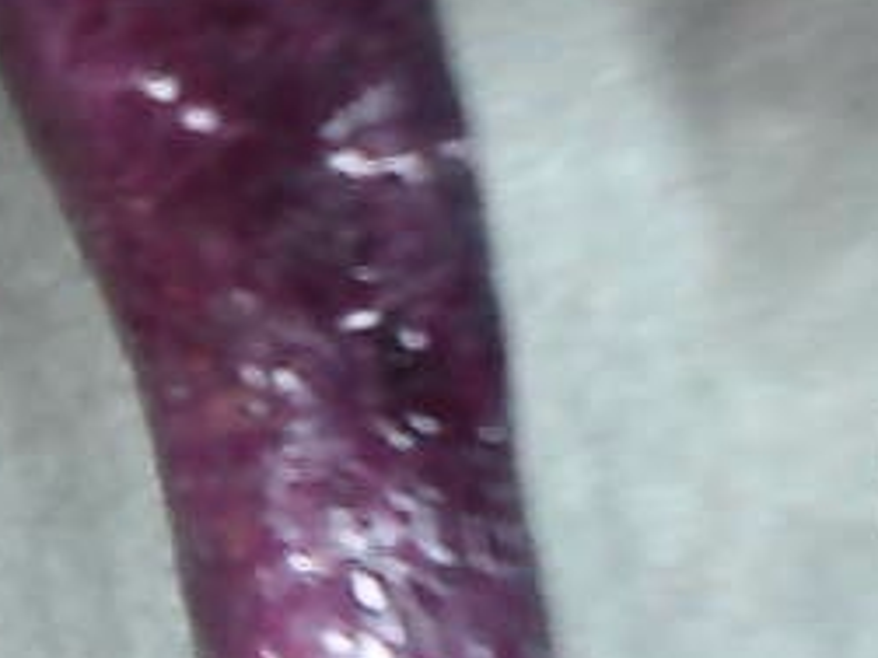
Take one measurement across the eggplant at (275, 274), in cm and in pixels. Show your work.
Actual span ≈ 3.2 cm
Edge pixels: (120, 323), (480, 210)
Span in the image = √((480 − 120)² + (323 − 210)²) = 377 px
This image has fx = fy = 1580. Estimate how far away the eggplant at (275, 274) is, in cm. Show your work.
Distance = focal length × actual span ÷ span in the image = 1580 × 3.2 ÷ 377 = 13.4 cm
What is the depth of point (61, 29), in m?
0.12
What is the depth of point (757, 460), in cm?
17.3
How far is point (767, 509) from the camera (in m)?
0.17
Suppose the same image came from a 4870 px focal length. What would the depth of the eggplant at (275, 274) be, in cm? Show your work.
Distance = focal length × actual span ÷ span in the image = 4870 × 3.2 ÷ 377 = 41.3 cm
